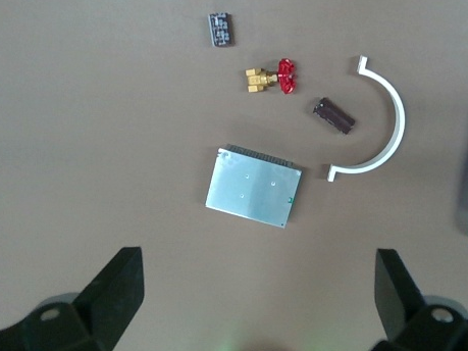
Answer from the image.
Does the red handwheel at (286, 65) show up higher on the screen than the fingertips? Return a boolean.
True

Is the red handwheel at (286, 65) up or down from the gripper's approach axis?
Up

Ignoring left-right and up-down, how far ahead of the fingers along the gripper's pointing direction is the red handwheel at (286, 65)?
Around 16.4 inches

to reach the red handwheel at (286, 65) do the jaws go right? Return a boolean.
True

